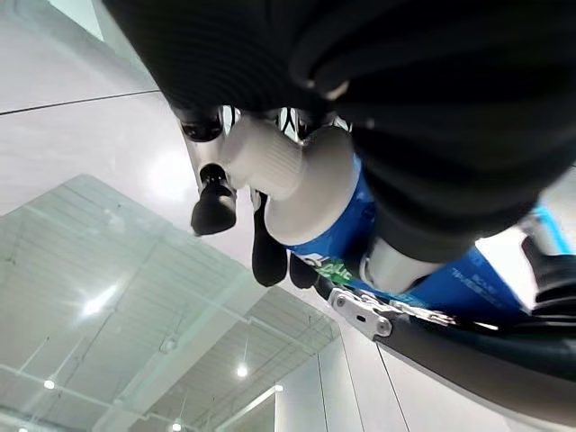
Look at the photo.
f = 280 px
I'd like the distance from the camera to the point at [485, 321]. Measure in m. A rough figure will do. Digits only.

0.16

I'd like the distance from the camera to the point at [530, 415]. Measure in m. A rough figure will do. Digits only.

0.13

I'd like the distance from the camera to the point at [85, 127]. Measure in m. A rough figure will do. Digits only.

0.93

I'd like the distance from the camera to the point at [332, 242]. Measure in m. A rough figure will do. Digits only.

0.12

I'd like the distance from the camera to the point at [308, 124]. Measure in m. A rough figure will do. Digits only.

0.12

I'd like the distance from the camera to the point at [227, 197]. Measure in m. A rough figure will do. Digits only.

0.14

